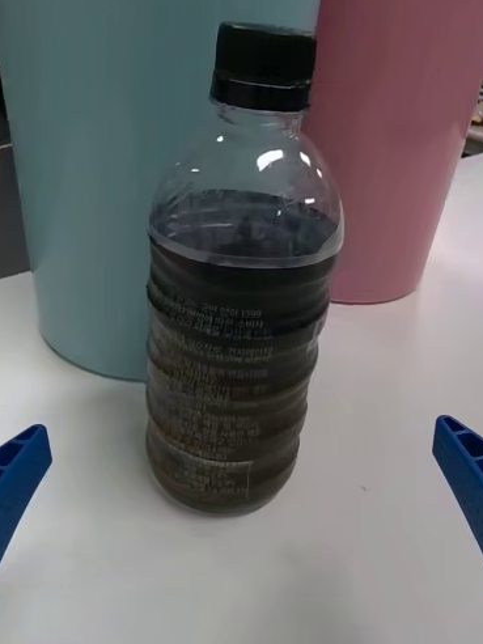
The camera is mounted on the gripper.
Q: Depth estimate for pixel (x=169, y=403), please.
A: 19.7 centimeters.
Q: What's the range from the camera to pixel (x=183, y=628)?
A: 18.2 centimeters.
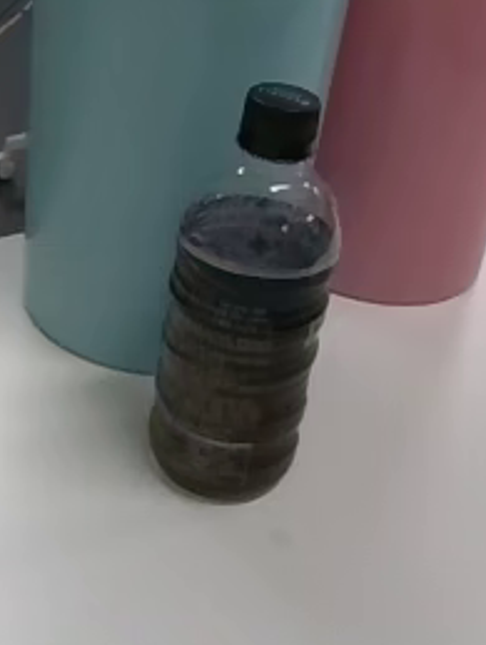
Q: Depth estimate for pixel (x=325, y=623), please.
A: 40.2 centimeters.
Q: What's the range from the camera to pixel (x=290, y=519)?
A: 44.9 centimeters.
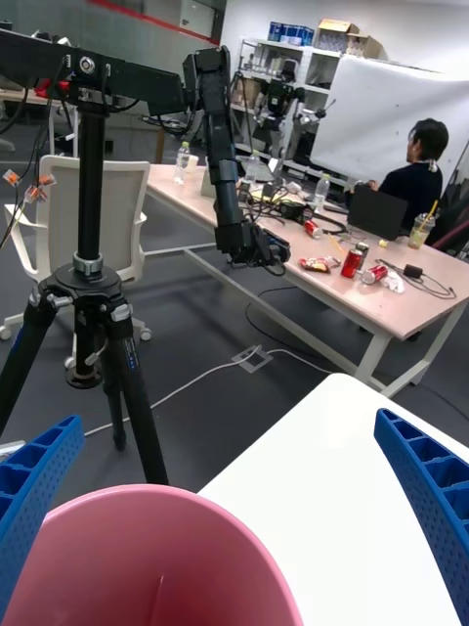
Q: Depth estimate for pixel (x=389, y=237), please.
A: 195.4 centimeters.
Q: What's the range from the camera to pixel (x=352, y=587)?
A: 42.1 centimeters.
